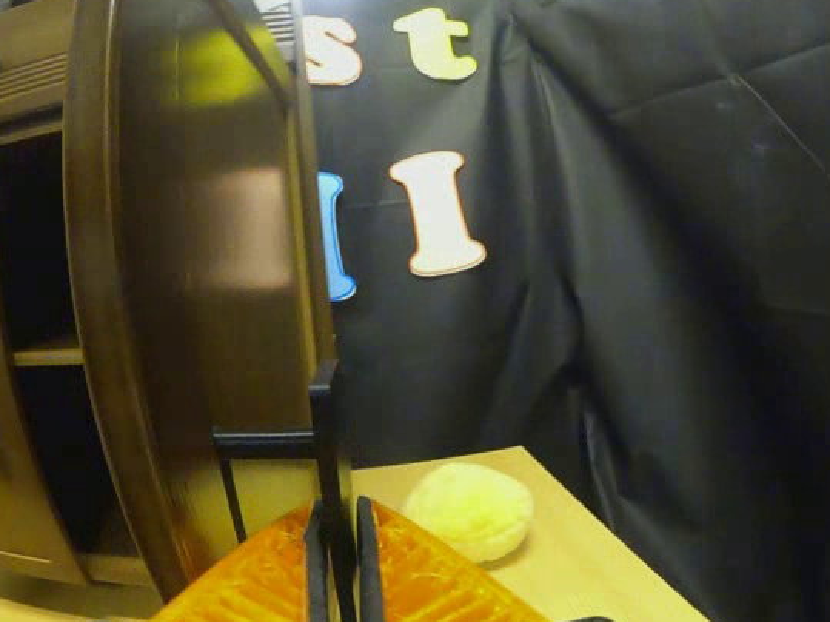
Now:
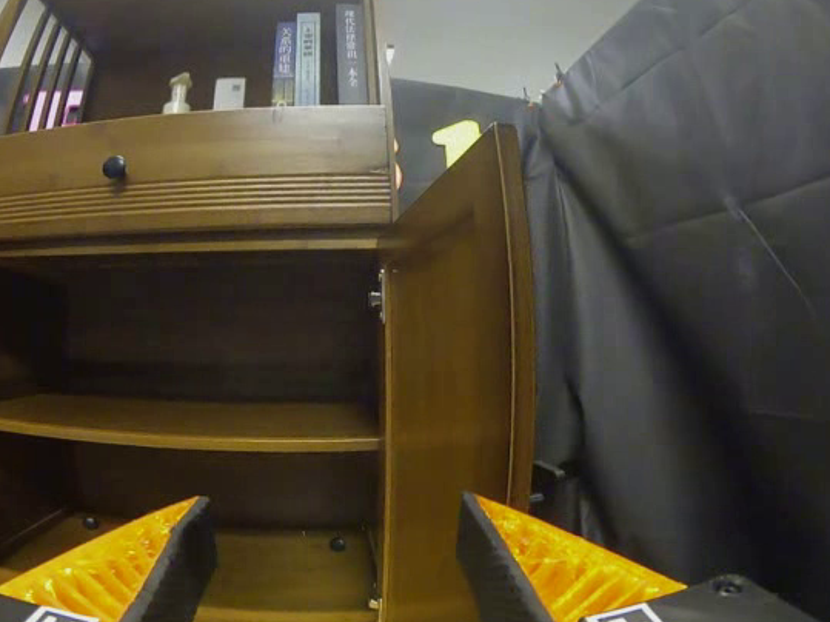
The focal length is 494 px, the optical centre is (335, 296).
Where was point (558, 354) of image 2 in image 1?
[548, 251]
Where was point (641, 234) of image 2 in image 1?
[629, 112]
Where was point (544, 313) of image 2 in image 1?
[529, 207]
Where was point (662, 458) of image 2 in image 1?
[672, 363]
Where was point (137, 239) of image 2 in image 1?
[9, 128]
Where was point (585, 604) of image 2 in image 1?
on the gripper
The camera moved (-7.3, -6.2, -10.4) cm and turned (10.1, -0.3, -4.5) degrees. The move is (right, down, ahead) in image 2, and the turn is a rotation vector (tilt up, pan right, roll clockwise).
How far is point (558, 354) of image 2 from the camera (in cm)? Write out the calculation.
Match in image 1: (548, 251)
Lens distortion: too large to triangulate
Depth by eye ≈ 121.6 cm
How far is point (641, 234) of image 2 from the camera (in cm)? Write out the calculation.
Match in image 1: (629, 112)
Lens distortion: too large to triangulate
Depth by eye ≈ 91.3 cm
